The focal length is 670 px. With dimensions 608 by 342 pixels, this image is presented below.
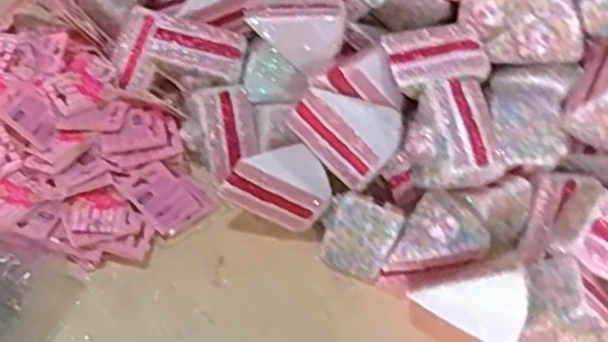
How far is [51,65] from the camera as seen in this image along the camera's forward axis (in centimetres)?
63.8

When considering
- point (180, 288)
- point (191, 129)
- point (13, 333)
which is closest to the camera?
point (13, 333)

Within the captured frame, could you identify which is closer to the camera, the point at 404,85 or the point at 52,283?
the point at 52,283

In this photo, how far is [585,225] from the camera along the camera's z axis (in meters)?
0.544

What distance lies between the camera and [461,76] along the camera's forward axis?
61.5 centimetres

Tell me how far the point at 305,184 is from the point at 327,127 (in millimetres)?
52

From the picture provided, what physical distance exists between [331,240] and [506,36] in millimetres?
245

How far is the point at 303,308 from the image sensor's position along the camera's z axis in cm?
57.1

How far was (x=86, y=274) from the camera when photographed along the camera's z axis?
53.9cm

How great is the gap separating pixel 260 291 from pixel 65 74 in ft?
0.942

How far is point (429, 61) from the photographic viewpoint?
609mm

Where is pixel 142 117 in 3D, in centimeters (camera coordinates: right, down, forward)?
(-15.5, -5.1, 62.6)

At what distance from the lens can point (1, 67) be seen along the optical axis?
2.031 ft

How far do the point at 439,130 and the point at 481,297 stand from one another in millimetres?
139

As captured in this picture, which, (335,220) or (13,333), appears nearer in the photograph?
(13,333)

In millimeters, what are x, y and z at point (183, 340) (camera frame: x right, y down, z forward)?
(-100, 141, 536)

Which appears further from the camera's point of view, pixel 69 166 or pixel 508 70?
pixel 508 70

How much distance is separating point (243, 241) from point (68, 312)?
0.167m

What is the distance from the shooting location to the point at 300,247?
604mm

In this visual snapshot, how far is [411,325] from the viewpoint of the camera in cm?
56.9

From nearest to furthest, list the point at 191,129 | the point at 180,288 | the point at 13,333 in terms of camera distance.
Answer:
the point at 13,333 → the point at 180,288 → the point at 191,129

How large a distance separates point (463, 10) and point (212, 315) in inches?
13.90

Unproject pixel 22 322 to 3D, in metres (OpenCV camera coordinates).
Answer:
(-0.228, 0.122, 0.505)
